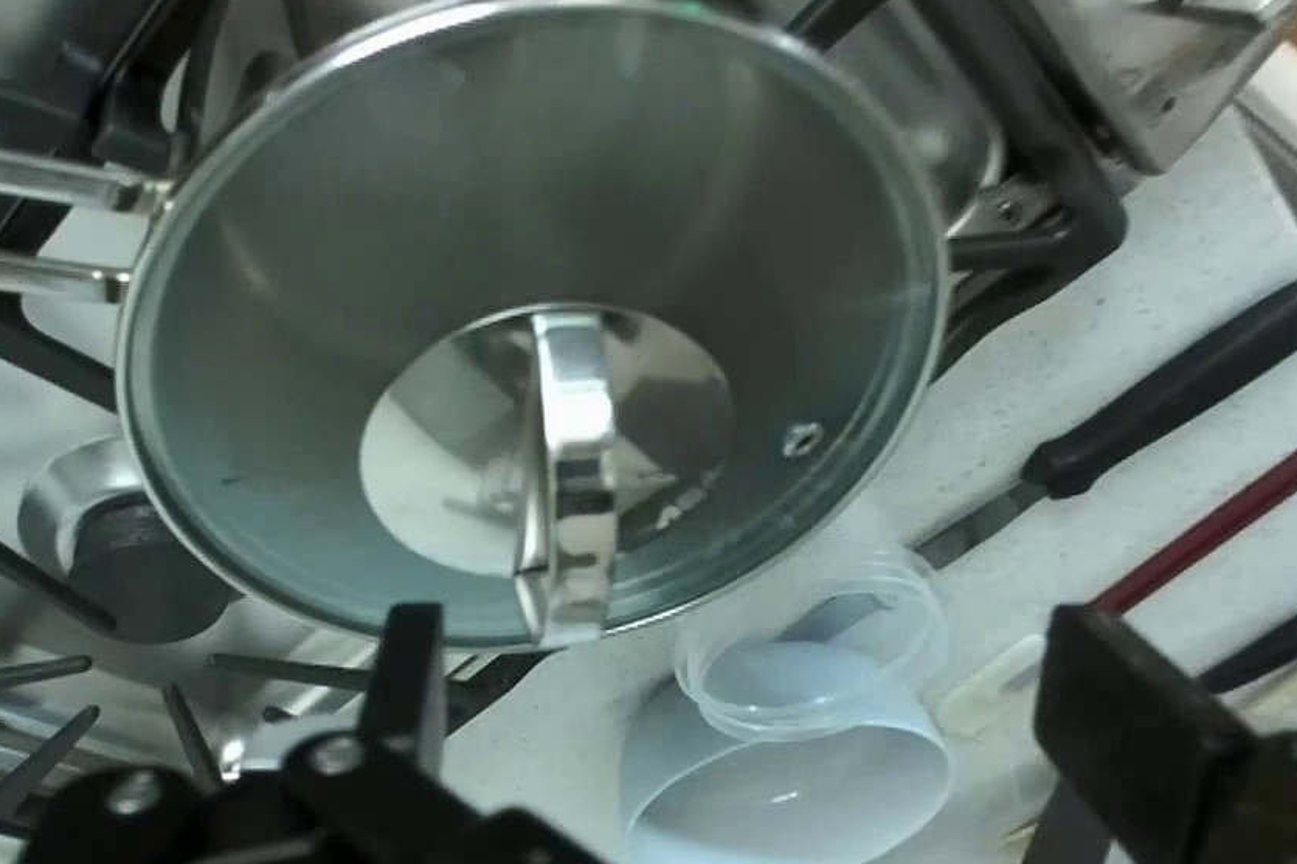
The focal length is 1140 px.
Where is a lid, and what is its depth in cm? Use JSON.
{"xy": [579, 169], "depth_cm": 20.8}
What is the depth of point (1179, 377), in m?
0.480
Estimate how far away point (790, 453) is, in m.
0.272
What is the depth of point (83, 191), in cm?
21.0
